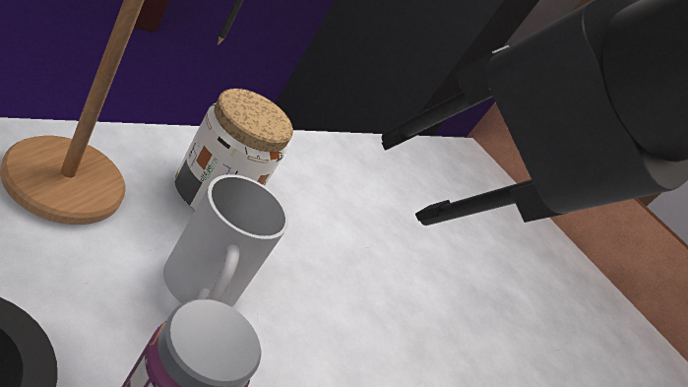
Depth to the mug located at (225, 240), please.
approximately 45 cm
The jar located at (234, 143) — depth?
approximately 54 cm
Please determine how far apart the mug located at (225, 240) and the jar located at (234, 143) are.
approximately 12 cm
